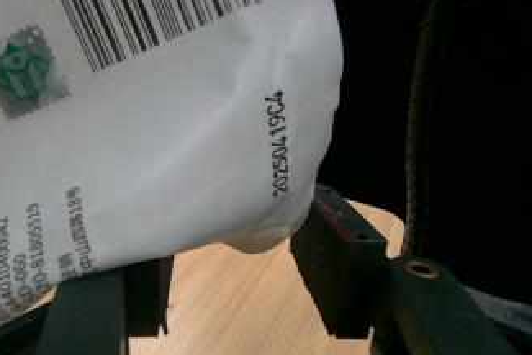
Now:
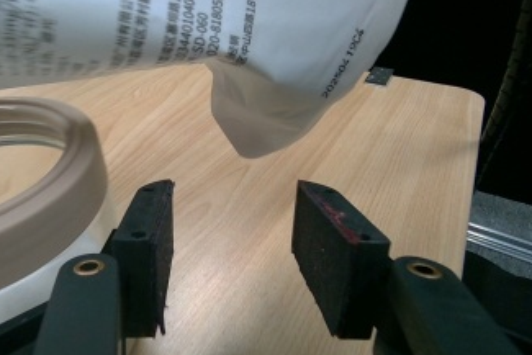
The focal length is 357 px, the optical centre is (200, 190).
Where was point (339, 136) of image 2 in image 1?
[268, 265]
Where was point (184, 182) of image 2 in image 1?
hidden
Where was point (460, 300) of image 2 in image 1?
on the gripper
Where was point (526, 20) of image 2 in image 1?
[412, 194]
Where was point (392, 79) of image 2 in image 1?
hidden
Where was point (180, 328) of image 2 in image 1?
out of view
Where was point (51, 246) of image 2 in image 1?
out of view
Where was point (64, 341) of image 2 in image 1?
on the gripper
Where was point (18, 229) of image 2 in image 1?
out of view
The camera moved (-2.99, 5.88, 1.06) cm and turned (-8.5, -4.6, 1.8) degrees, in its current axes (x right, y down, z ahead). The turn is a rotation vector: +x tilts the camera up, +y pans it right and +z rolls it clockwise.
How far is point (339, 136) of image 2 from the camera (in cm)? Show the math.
Same point in image 1: (268, 265)
Lens distortion: small
Without the rotation = (268, 265) rotated by (8.5, 4.6, -1.8) degrees = (298, 209)
Parallax in y = 209 - 136 = 73 px
Pixels from centre = 209 - 190 = 19 px
Depth = (focal length * move down - pixels from centre * move ahead) / parallax = (357 * 5.88 - 19 * 1.06) / 73 = (2099.16 - 20.14) / 73 = 2079.02 / 73 = 28.5 cm
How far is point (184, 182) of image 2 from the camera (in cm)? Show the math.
Same point in image 1: hidden, so can't triangulate
Depth by eye ≈ 23.9 cm
